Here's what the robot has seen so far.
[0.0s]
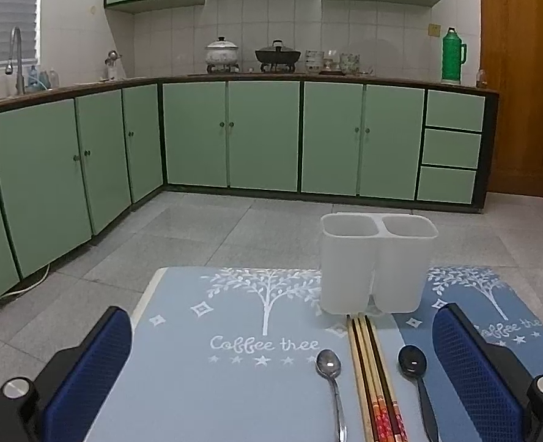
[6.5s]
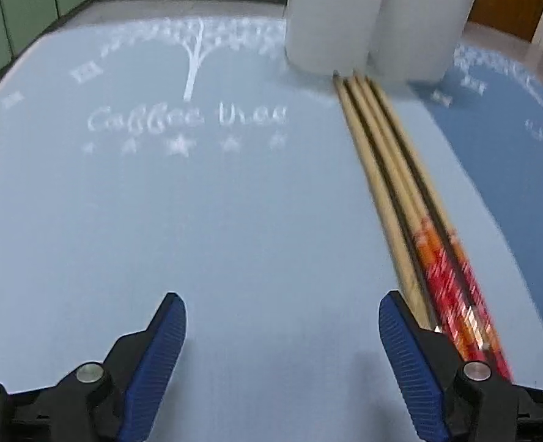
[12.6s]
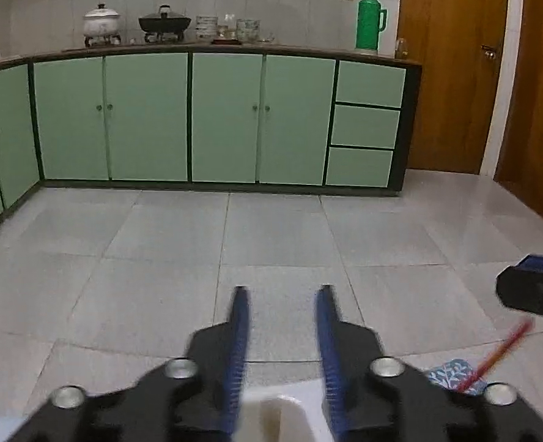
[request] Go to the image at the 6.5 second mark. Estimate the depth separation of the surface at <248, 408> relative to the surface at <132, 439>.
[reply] 55 millimetres
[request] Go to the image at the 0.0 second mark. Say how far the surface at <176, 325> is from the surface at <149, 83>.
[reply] 2061 millimetres
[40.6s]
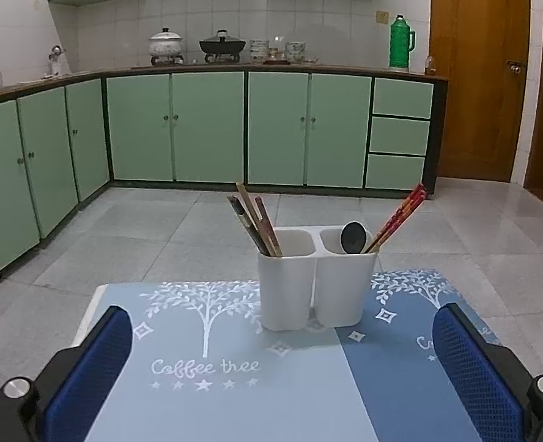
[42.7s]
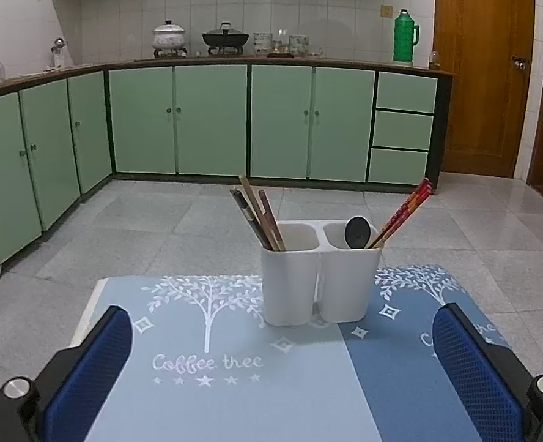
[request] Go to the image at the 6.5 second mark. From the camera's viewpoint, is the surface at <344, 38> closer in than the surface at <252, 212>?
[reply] no
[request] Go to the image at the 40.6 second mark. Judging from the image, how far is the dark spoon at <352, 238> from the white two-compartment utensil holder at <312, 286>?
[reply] 85 millimetres
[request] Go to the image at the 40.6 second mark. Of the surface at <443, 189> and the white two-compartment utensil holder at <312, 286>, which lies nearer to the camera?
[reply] the white two-compartment utensil holder at <312, 286>
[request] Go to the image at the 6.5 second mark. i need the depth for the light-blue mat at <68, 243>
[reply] 158 millimetres
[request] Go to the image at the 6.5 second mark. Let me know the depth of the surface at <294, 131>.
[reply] 221 millimetres
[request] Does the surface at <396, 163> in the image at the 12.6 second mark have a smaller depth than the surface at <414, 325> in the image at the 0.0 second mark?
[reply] no
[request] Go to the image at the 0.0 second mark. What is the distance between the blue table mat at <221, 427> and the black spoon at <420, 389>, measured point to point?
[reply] 210 millimetres
